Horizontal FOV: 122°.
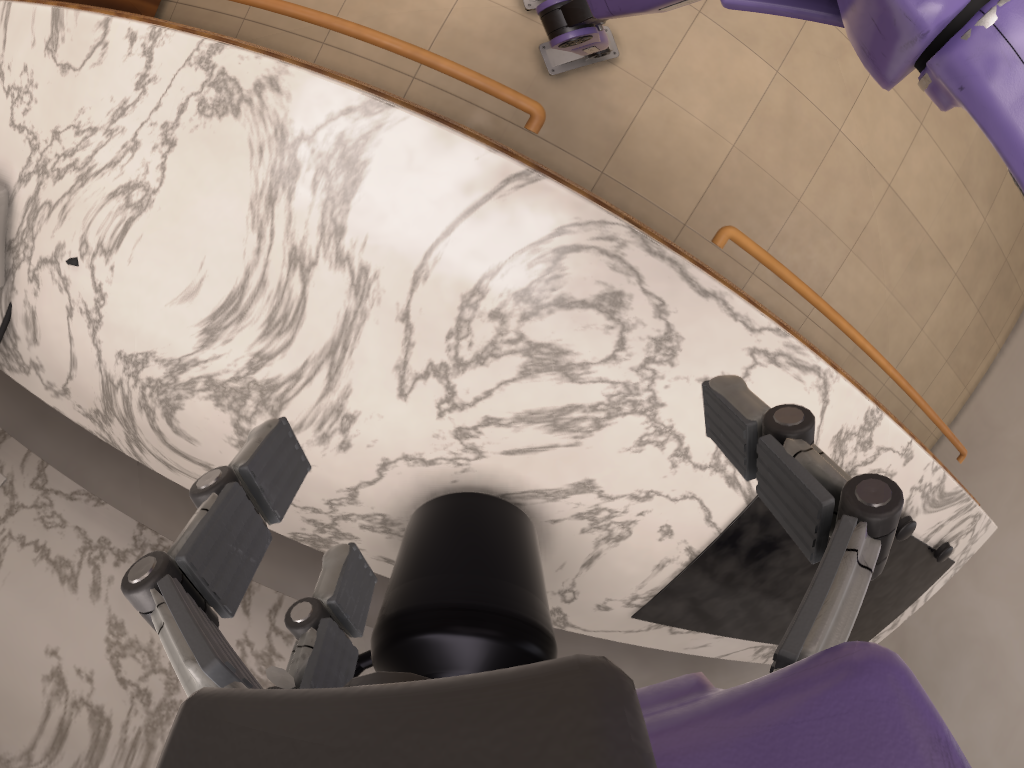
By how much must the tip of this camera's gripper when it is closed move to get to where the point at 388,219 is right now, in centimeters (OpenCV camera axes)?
(-12.7, -19.4, 31.1)

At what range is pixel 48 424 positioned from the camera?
812 mm

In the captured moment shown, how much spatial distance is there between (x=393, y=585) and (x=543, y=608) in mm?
174

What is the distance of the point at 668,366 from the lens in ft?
1.802

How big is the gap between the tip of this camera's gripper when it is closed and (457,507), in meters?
0.463

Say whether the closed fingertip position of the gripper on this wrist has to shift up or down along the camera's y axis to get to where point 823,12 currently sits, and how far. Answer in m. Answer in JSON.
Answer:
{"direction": "up", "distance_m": 0.236}

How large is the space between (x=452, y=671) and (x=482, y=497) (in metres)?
0.238

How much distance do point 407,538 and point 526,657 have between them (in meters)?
0.223

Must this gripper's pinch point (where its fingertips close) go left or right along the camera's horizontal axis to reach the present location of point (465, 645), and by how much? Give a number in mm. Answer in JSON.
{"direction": "left", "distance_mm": 46}

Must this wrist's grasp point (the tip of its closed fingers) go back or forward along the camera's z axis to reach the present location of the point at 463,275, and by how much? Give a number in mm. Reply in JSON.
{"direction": "forward", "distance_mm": 343}

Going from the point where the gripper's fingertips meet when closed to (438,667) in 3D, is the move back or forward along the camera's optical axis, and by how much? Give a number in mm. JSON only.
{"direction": "forward", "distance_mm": 271}

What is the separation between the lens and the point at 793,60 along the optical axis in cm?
106.4

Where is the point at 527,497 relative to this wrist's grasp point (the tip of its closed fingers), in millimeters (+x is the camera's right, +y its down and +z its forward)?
(21, 130, 491)

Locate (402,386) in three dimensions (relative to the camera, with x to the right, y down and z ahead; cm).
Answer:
(-12.9, 0.3, 55.8)

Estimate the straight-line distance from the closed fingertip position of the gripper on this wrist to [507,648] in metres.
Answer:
0.366

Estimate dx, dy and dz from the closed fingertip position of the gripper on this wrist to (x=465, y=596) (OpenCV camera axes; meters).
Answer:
(-0.048, 0.191, 0.304)

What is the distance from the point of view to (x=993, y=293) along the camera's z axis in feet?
4.585

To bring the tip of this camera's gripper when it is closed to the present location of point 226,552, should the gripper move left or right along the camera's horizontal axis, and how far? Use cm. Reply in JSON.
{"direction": "left", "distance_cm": 6.7}

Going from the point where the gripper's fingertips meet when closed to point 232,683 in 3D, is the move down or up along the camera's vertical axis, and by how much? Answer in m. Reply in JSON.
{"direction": "down", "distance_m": 0.021}

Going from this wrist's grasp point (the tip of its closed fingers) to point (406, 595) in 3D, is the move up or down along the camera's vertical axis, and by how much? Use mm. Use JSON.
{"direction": "down", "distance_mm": 201}
